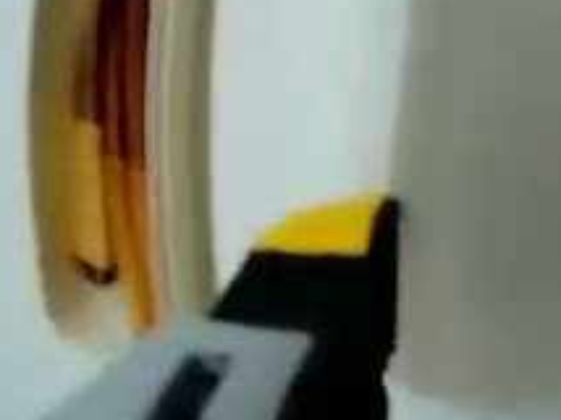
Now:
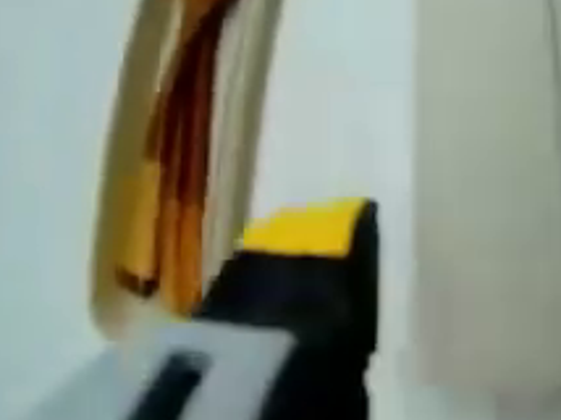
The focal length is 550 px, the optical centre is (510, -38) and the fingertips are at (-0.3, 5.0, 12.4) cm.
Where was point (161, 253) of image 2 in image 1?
[112, 233]
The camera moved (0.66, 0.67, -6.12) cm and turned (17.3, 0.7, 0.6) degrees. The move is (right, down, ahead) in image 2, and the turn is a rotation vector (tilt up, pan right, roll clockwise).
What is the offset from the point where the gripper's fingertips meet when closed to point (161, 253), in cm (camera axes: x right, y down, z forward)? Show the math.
Match in image 1: (112, 233)
Lens distortion: large, but it has little effect on this depth
With the camera's turn undone = (112, 233) rotated by (-17.3, -0.7, -0.6) degrees = (8, 495)
Disparity in y = 495 - 253 = 242 px
Pixels from centre = 495 - (-38) = 533 px
Depth = (focal length * move down - pixels from centre * move ahead) / disparity = (550 * 0.67 - 533 * (-6.12)) / 242 = (368.5 - (-3261.96)) / 242 = 3630.46 / 242 = 15.0 cm
Right of the camera ~ -12.8 cm
Down from the camera ~ 10.7 cm
Offset = (right, down, depth) - fingertips = (-12.8, 10.7, 15.0) - (-0.3, 5.0, 12.4) = (-12.5, 5.7, 2.6) cm
Would the fingertips close on that exact spot? no
